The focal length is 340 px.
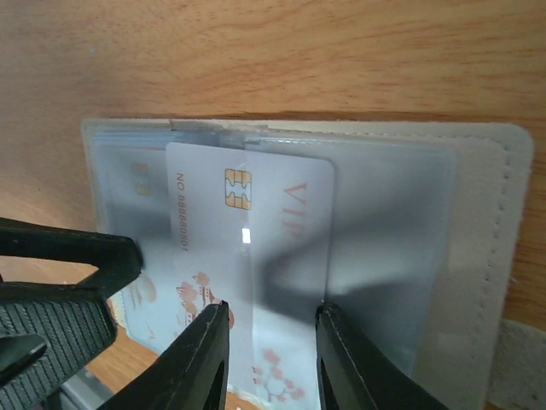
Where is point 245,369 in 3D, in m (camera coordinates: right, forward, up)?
(-0.009, 0.117, -0.058)

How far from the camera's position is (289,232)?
9.3 centimetres

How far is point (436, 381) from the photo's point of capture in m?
0.08

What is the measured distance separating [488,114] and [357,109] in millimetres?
27

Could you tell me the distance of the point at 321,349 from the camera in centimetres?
9.2

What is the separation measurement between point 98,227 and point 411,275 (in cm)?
14.6

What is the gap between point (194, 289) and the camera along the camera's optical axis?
119mm

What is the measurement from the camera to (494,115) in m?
0.06

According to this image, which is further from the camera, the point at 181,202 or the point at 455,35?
the point at 181,202

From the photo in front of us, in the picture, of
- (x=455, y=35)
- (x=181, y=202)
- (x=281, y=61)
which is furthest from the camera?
(x=181, y=202)

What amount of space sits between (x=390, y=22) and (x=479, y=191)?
0.04 m

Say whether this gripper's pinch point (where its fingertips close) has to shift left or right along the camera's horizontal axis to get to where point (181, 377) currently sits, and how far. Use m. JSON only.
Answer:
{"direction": "left", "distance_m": 0.016}

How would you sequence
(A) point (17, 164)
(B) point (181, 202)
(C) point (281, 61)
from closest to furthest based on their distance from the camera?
(C) point (281, 61) → (B) point (181, 202) → (A) point (17, 164)

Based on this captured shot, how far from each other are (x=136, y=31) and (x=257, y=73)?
0.187ft

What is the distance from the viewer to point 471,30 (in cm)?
6.3

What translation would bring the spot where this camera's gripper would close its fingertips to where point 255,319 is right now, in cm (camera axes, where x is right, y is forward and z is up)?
(-0.5, 1.3, -0.4)

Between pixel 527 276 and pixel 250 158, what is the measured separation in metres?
0.07

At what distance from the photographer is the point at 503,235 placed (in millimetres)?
65

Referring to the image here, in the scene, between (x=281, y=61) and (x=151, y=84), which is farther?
(x=151, y=84)

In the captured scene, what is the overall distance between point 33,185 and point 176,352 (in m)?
0.20

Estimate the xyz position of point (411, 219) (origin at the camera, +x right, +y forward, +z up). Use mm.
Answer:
(31, 73, -4)

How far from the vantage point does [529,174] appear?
63mm

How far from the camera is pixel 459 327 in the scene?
7.4cm

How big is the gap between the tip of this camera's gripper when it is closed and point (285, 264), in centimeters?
1.7

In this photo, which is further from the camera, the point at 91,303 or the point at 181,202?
the point at 181,202

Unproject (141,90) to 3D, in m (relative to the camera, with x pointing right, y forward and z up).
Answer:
(-0.048, 0.125, 0.042)

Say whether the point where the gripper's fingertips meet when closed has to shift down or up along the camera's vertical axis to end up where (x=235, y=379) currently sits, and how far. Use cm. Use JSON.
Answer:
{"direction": "down", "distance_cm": 3.0}
